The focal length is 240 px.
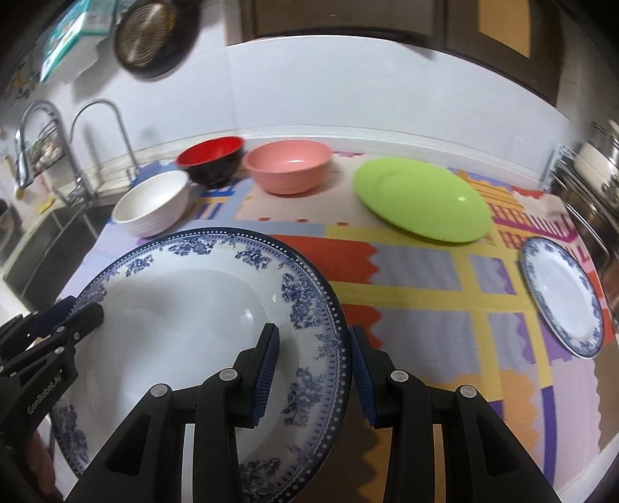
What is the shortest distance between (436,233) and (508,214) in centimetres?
21.3

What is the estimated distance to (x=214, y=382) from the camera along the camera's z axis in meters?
0.070

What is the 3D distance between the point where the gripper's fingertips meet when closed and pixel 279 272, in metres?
0.044

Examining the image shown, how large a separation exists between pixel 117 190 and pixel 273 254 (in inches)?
22.96

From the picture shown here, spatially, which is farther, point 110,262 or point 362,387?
point 110,262

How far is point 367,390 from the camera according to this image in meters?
0.077

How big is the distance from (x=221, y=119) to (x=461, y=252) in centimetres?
47.1

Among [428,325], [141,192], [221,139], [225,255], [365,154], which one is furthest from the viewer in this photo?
[365,154]

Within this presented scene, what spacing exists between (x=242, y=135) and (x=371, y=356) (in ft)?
1.526

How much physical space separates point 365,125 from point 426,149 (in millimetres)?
122

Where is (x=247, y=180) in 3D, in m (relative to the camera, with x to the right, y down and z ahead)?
(-0.108, -0.142, 0.363)

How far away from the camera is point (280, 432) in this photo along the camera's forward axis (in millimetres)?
90

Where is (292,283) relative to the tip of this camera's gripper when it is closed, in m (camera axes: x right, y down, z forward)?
(-0.013, -0.026, 0.012)

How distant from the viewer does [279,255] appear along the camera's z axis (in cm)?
15.3

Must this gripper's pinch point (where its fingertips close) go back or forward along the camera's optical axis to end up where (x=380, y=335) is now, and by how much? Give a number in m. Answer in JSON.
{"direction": "forward", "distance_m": 0.059}

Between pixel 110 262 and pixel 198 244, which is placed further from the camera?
pixel 110 262

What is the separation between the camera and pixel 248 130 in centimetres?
40.1

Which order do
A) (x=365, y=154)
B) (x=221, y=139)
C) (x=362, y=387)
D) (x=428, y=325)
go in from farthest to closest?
(x=365, y=154) > (x=221, y=139) > (x=428, y=325) > (x=362, y=387)

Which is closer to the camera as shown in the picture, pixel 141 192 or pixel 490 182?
pixel 141 192

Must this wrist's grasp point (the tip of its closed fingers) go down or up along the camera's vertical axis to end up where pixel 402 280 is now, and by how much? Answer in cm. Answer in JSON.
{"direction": "up", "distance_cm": 2.2}

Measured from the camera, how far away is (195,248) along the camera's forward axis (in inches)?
6.70

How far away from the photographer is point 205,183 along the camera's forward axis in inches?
12.93

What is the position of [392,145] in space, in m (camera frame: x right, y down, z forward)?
(0.145, -0.222, 0.381)

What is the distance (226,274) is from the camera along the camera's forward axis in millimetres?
162

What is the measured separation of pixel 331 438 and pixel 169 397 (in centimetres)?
6.6

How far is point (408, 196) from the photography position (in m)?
0.318

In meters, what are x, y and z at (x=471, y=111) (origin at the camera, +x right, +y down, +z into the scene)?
(0.296, -0.290, 0.302)
